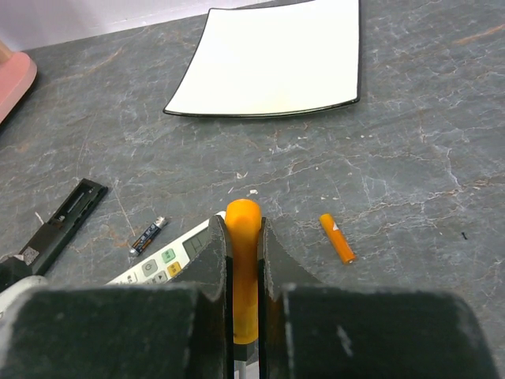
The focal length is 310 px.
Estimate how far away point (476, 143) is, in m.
0.262
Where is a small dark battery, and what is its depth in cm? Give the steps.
Pixel: (147, 235)
Edge pixels: (131, 254), (165, 218)
Size in pixels = √((165 − 131)² + (254 − 218)²) = 50 px
Real size ≈ 4.4 cm
Depth = focal length × real size / size in pixels = 310 × 4.4 / 50 = 27.3 cm
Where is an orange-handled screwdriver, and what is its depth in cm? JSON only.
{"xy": [242, 268], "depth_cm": 13.0}
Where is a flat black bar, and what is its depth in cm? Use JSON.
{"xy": [63, 217], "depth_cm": 32.0}
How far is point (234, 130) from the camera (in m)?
0.340
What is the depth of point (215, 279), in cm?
8.5
